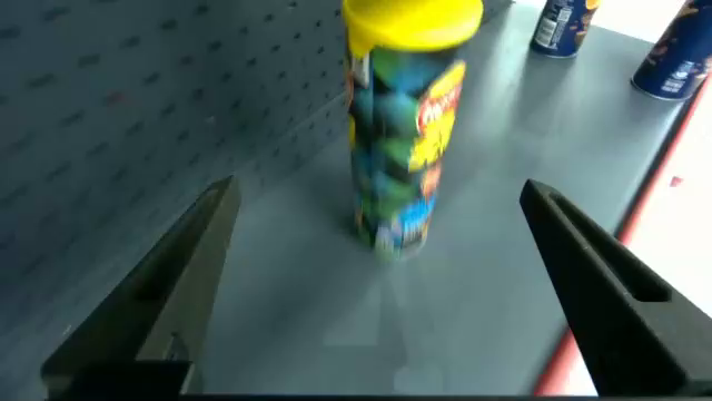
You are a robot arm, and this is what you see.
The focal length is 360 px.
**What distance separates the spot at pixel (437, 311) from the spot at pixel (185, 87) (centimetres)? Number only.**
25.6

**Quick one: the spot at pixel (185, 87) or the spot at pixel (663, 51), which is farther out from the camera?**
spot at pixel (663, 51)

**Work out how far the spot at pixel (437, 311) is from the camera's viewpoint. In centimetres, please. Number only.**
29.5

